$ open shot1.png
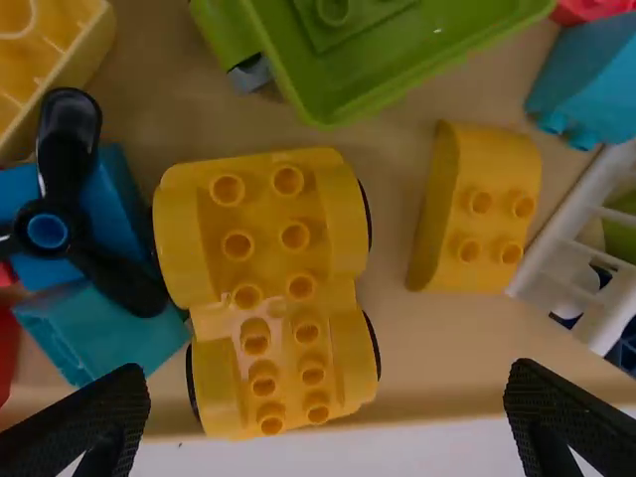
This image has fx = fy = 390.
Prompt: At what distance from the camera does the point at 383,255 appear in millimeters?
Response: 149 millimeters.

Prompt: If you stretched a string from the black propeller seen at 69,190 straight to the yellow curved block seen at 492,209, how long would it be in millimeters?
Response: 123 millimeters.

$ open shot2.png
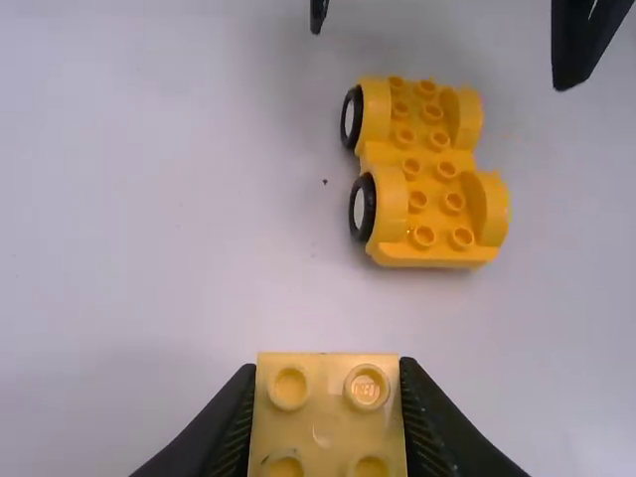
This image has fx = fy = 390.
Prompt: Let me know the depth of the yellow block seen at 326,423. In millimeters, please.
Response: 81 millimeters.

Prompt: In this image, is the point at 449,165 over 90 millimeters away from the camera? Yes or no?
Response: Yes.

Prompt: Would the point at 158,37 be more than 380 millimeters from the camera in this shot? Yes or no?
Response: No.

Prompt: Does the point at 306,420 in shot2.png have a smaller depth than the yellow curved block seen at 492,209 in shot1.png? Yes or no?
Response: Yes.

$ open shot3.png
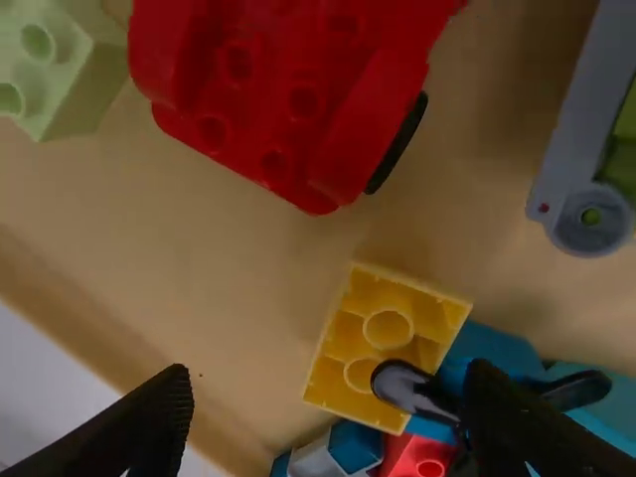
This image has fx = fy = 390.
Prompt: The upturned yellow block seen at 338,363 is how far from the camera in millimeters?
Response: 114 millimeters.

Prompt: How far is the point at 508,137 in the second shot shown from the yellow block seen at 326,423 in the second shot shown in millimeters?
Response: 194 millimeters.

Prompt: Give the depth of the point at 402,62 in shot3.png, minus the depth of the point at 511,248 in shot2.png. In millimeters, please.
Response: -107 millimeters.

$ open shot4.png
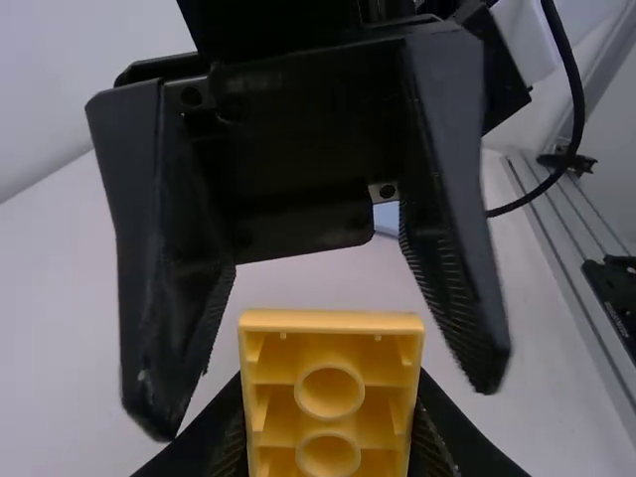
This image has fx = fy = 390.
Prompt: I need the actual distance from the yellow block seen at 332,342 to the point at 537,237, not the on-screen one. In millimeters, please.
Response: 631 millimeters.

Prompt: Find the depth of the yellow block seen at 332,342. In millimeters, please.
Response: 76 millimeters.

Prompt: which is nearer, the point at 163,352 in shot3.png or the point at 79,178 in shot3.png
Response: The point at 79,178 in shot3.png.

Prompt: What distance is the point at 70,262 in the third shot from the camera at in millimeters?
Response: 137 millimeters.

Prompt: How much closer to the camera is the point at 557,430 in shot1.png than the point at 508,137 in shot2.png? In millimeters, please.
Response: 140 millimeters.

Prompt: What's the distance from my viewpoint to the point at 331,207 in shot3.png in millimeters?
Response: 97 millimeters.

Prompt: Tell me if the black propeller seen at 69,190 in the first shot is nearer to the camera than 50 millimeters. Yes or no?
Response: No.

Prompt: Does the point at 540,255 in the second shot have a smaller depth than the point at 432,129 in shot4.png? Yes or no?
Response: No.

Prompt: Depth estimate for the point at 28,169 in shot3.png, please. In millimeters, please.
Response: 125 millimeters.

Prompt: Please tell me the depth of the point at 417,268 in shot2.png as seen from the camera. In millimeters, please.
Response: 167 millimeters.

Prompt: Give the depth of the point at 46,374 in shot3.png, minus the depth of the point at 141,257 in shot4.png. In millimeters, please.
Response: 90 millimeters.

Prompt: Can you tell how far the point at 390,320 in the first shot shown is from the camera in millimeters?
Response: 158 millimeters.

